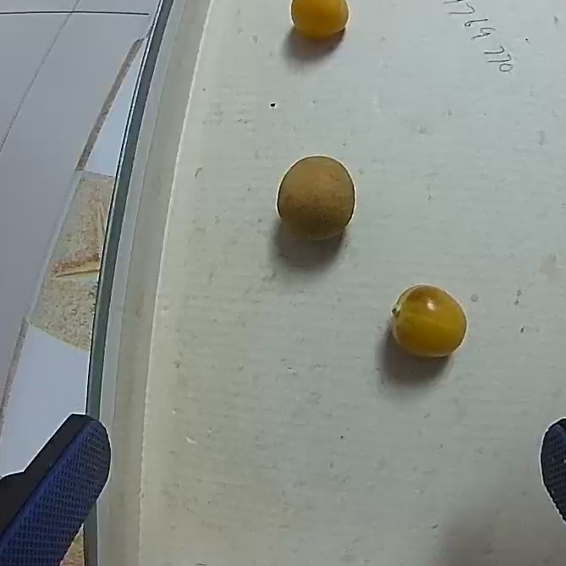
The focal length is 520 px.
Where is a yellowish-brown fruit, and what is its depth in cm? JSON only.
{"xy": [315, 200], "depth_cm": 15.1}
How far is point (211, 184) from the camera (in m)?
0.181
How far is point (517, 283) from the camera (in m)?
0.160
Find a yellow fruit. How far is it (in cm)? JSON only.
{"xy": [428, 319], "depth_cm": 14.5}
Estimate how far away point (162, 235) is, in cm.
17.8
